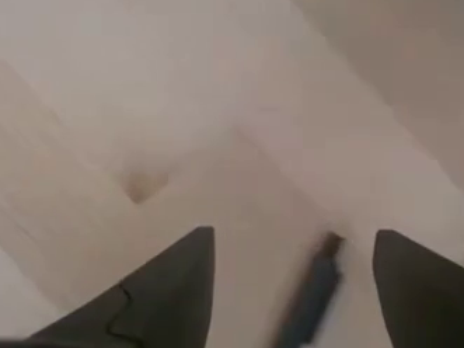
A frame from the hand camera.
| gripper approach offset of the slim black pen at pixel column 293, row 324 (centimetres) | 5 |
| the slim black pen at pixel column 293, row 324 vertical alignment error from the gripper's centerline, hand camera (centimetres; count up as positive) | -6 |
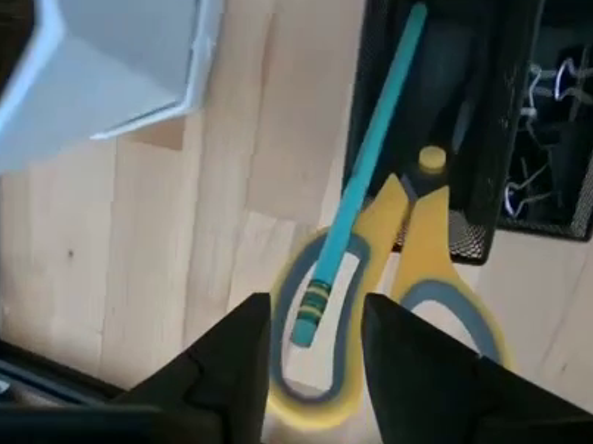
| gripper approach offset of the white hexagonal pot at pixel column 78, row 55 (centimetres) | 8 |
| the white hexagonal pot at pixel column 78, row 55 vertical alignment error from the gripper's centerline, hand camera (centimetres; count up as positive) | +6 |
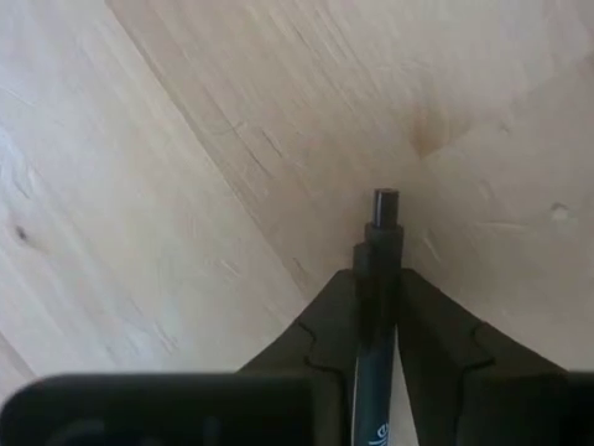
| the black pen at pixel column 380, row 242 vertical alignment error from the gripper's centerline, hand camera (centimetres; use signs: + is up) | +2 |
